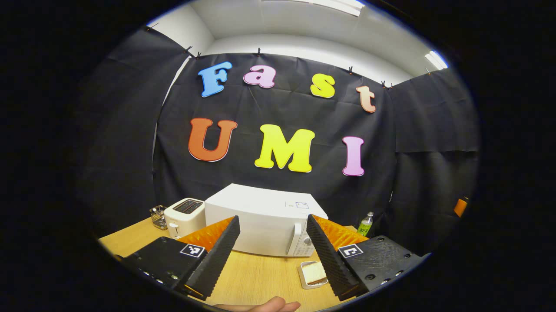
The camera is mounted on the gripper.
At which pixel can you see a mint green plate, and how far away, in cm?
I can't answer that: there isn't a mint green plate in the photo.

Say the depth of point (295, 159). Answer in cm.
79.5 centimetres.

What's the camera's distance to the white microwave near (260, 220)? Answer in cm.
36.9 centimetres.

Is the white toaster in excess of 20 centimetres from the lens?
Yep.

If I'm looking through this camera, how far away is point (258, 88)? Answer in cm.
78.9 centimetres.

